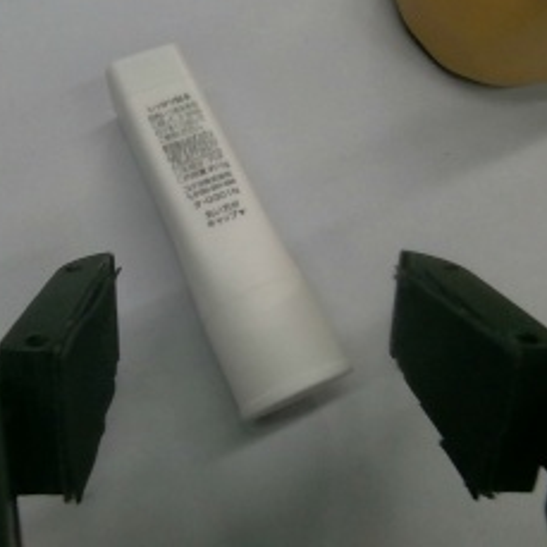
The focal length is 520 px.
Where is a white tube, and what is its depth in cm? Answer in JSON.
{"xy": [263, 323], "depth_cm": 9.9}
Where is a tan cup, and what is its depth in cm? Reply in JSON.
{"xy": [514, 27], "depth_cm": 12.5}
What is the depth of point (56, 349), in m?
0.068
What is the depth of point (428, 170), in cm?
13.8
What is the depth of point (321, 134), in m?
0.142
